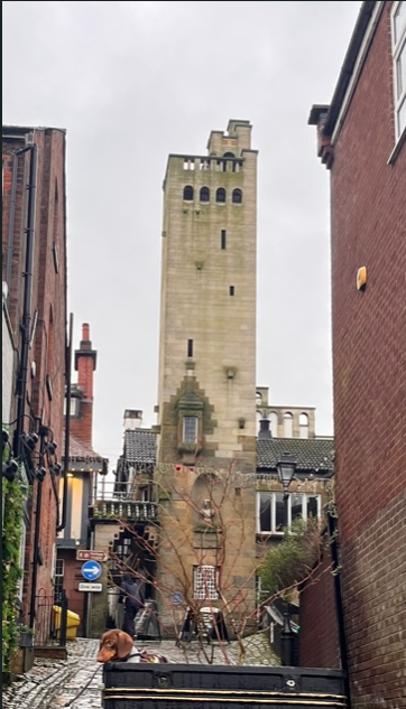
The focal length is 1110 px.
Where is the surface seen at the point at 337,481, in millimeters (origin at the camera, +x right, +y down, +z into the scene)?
(1836, 1736, 15172)

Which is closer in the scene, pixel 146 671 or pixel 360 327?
pixel 146 671

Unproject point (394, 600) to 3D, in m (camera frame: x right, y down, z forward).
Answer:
(1.98, 2.56, 11.47)

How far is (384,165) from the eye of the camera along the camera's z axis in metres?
12.7

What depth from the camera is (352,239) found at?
1438 centimetres

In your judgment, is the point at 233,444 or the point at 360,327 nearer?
the point at 360,327

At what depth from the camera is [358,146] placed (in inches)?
563

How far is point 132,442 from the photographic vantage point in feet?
180

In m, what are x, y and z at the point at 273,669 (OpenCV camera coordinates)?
(0.68, 3.05, 10.73)

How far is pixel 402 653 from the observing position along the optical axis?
11.1m

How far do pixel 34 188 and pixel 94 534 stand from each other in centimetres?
2698

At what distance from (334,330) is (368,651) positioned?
4697 mm

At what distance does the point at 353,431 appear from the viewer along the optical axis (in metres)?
14.0

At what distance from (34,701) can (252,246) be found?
38052mm

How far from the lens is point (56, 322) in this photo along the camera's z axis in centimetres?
2547

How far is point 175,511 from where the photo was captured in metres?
45.1

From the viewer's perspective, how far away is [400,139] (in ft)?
38.6

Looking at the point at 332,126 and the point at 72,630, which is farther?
the point at 72,630

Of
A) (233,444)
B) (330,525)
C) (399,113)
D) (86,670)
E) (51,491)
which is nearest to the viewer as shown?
(399,113)

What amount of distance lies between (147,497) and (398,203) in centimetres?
3978

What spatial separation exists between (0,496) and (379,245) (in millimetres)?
6820

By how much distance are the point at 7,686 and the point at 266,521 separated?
34907mm

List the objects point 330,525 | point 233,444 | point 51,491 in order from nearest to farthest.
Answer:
1. point 330,525
2. point 51,491
3. point 233,444
